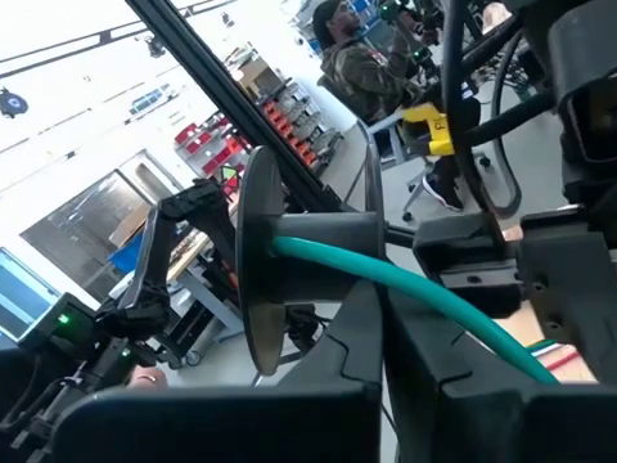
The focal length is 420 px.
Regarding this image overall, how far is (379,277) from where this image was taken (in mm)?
90

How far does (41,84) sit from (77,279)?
1.938 m

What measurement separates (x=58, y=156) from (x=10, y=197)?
0.607m

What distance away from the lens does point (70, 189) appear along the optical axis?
14.195ft

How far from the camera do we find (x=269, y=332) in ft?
0.405

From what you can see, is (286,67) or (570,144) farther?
(286,67)

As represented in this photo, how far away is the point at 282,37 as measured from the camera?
4.834 m

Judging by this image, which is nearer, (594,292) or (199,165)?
(594,292)

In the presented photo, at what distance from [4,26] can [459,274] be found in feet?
11.566

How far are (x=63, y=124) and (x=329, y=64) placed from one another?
3.303m

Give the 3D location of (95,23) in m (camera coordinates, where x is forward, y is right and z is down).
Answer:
(3.156, -1.574, -1.546)

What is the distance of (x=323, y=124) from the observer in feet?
17.095

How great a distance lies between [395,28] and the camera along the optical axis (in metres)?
2.294

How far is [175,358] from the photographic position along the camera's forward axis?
10.516 feet

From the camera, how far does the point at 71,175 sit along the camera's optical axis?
436.1cm

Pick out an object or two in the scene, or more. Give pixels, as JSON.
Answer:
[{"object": "yellow tag", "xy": [438, 139]}]

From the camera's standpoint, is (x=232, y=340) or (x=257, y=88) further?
(x=257, y=88)

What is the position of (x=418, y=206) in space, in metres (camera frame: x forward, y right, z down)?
(2.722, 0.740, -0.169)
